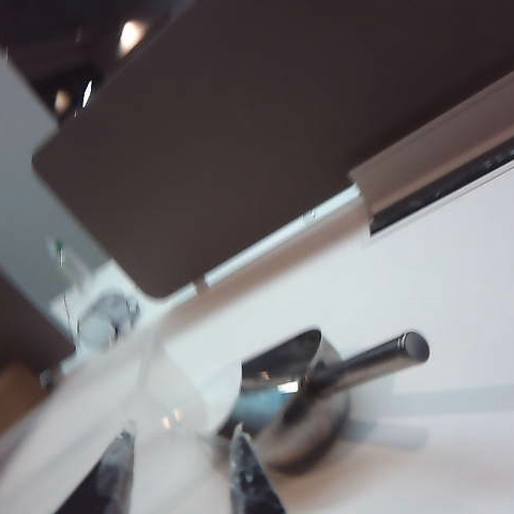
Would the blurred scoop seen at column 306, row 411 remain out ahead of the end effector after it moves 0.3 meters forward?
No
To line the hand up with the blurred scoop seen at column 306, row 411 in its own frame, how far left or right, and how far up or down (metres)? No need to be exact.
right 0.06 and down 0.19
